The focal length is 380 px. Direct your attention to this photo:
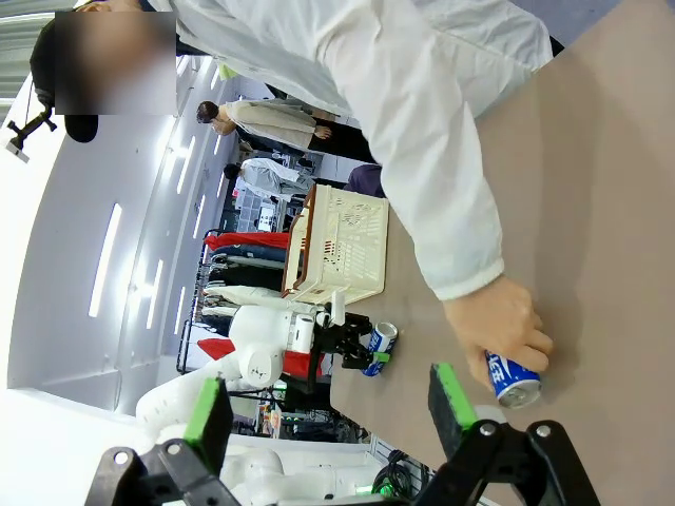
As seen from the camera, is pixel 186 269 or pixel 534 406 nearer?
pixel 534 406

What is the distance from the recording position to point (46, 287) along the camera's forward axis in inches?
86.81

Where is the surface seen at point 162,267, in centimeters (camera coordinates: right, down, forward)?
(-253.0, 8.2, 510.8)

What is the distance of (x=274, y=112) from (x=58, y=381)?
8.828ft

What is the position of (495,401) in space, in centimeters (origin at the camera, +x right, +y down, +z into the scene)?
(21.2, 18.8, 46.0)

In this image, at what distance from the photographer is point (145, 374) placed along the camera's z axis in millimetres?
4826

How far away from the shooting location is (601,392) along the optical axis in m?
0.298

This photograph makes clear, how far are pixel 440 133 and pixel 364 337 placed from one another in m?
0.579

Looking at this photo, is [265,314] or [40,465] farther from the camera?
[40,465]

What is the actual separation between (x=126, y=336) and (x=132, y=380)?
0.656 meters

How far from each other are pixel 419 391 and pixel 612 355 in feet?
1.378

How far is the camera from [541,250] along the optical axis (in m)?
0.427

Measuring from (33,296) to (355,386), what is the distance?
237.3 cm

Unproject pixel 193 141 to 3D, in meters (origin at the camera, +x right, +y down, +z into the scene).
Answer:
(-2.185, -1.812, 5.283)

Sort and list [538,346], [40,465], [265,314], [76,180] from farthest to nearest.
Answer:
[76,180]
[40,465]
[265,314]
[538,346]

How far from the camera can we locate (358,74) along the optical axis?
0.365 metres

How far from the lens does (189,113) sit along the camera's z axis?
16.082 ft

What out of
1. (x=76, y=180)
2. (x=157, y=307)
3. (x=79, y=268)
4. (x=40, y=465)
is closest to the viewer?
(x=40, y=465)

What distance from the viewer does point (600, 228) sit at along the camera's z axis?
0.338 meters

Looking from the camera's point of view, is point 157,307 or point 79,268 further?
point 157,307

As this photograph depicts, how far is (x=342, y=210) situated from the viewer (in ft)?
3.022

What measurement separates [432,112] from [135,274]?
4830 mm

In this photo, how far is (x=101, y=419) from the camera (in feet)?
5.505
